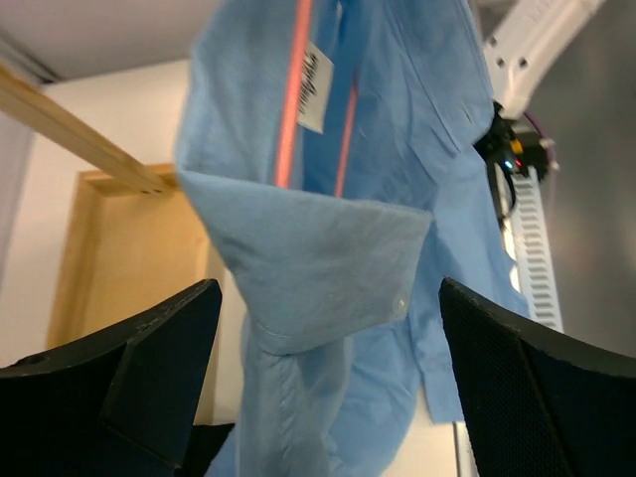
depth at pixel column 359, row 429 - 44.5 centimeters
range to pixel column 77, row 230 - 57.9 centimeters
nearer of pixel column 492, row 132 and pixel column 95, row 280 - pixel column 492, row 132
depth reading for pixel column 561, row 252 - 46.5 centimeters
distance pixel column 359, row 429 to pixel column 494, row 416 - 38.8 centimeters
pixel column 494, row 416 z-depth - 9.9 centimeters
